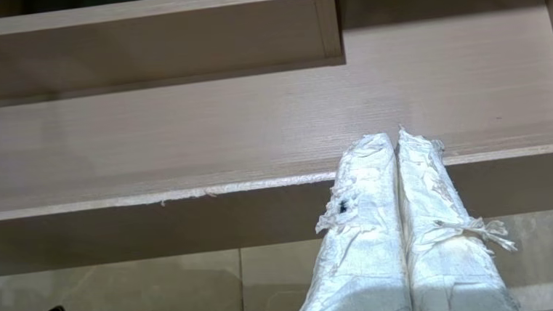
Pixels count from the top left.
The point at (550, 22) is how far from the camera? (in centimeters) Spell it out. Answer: forty-nine centimetres
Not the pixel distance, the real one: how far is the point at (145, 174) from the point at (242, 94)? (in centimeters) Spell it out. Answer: fourteen centimetres
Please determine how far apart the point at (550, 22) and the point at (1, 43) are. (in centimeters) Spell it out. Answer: fifty-eight centimetres
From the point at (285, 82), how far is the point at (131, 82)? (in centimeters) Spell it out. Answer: eighteen centimetres
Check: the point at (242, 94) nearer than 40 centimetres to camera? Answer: no
